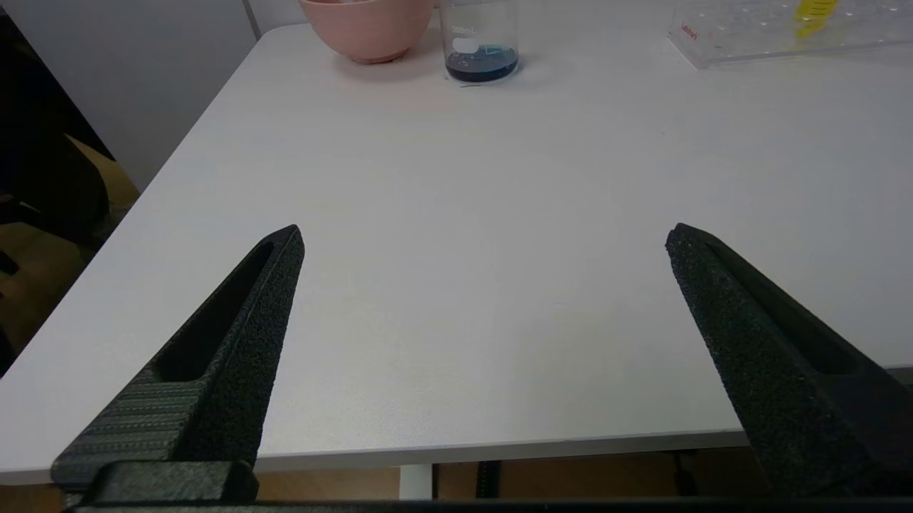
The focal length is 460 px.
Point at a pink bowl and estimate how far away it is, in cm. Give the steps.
Pixel: (369, 29)
Opposite edges: (315, 31), (424, 31)
Size in the image = 424 − 315 = 109 px
Real size ≈ 11.2 cm
Depth = focal length × real size ÷ size in the image = 460 × 11.2 ÷ 109 = 47.3 cm
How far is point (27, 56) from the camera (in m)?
0.88
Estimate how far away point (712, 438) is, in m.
0.20
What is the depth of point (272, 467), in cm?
21.9
